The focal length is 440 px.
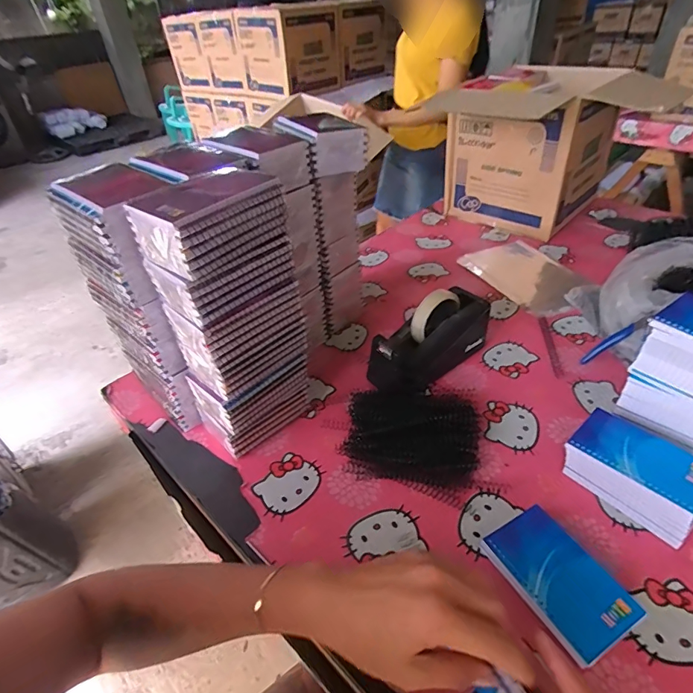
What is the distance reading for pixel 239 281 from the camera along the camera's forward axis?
458mm

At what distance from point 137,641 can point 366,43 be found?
8.569ft

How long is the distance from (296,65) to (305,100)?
39.6 centimetres

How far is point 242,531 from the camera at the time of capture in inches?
20.74

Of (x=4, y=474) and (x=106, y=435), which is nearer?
(x=4, y=474)

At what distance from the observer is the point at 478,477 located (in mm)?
545

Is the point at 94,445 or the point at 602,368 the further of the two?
the point at 94,445

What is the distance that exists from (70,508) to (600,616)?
1.752 meters

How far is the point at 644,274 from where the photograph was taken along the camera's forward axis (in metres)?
0.699

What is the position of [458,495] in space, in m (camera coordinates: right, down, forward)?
(0.137, 0.181, 0.533)

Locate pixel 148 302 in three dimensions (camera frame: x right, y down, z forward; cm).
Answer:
(-22.6, -5.0, 49.9)

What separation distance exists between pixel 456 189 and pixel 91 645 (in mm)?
1155

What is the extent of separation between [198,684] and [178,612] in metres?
1.116

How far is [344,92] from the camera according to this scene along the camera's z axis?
6.932 feet

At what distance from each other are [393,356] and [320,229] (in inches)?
8.95

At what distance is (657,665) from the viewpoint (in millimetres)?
394

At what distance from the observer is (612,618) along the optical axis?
0.403 metres

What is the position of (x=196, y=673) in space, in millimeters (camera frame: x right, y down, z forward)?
(-404, 882, 1176)

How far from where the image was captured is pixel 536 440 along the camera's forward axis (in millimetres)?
592

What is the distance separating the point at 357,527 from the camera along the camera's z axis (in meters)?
0.512

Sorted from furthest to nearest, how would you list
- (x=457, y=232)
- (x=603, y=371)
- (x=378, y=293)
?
(x=457, y=232)
(x=378, y=293)
(x=603, y=371)

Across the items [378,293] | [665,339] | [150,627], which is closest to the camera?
[150,627]

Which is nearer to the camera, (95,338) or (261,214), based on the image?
(261,214)
